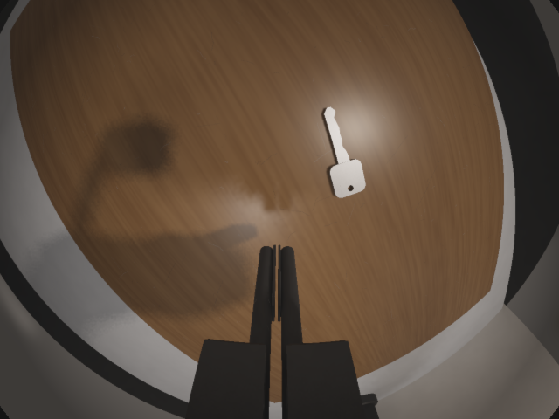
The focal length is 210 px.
The key @ (x=344, y=166) has a depth from the camera of 120 mm.
The distance separating the point at (x=308, y=264) and the key @ (x=344, y=166) is roughly 73 mm.
From where the picture was taken, the point at (x=265, y=182) is about 124 mm away.
A straight line from the point at (x=402, y=267) to the point at (x=454, y=303) would be 151 mm long.
The point at (x=454, y=303) appears at a camera distance of 194 mm.
When the point at (x=308, y=264) and the point at (x=376, y=109) are compared by distance to the camera, the closer is the point at (x=376, y=109).
From the lens, the point at (x=58, y=278) is about 144 mm away.
